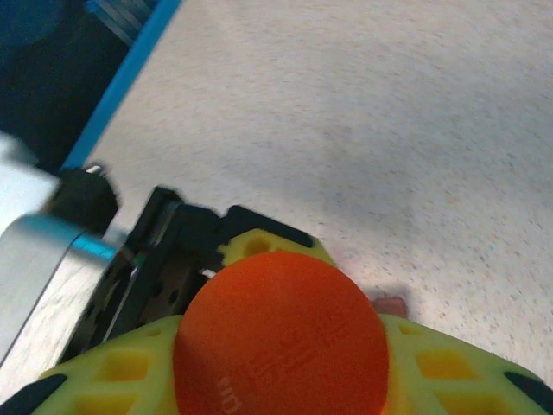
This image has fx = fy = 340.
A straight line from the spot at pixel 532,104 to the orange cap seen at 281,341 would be 15.3 inches long.
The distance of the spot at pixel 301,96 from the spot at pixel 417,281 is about 10.8 inches.
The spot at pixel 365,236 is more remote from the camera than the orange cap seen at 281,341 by 11.4 inches.
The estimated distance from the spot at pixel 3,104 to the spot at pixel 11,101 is 0.5 inches.
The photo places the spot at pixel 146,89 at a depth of 23.5 inches.
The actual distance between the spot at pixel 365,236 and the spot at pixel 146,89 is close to 18.6 inches.
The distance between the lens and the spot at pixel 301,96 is 17.8 inches.
